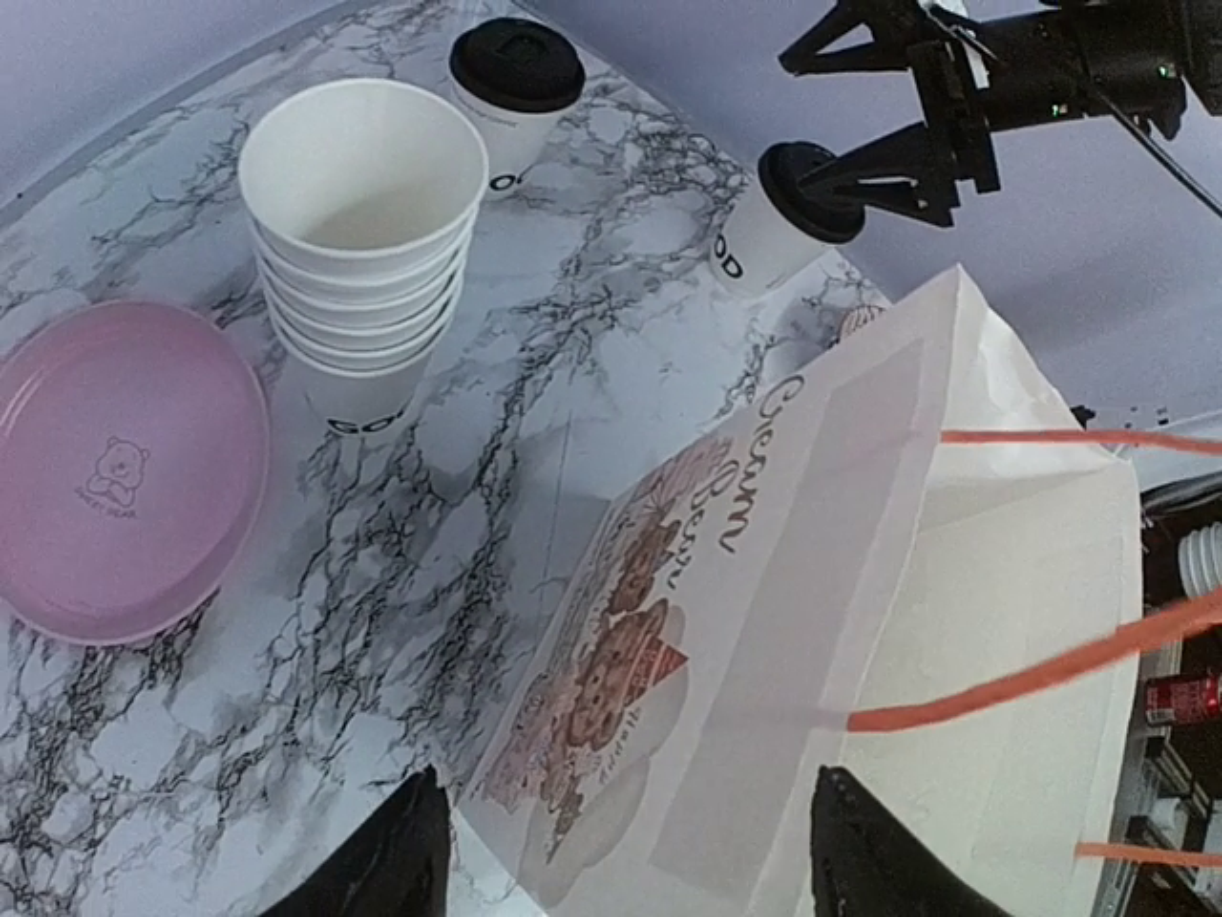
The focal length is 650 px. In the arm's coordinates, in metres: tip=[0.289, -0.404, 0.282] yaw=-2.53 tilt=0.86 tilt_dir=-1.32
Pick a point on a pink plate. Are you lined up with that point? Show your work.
Pink plate: pixel (113, 469)
Where the gripper would land, going straight down: (445, 732)
Offset right in the image ≈ -0.208 m
Offset up in the image ≈ 0.124 m
Image right, in the arm's axes = (cos(yaw), sin(yaw)) = (cos(-2.53), sin(-2.53)) = (-0.819, -0.574)
Image up, in the arm's axes = (-sin(yaw), cos(yaw)) = (0.574, -0.819)
Move = offset right * image right + offset up * image up = -0.208 * (-0.819, -0.574) + 0.124 * (0.574, -0.819) = (0.242, 0.018) m
Target = tip + move = (0.289, -0.404) + (0.242, 0.018) = (0.531, -0.386) m
Length of the move = sqrt(0.242^2 + 0.018^2) = 0.243 m
Lined up (within 0.02 m)? 0.243 >= 0.02, so no
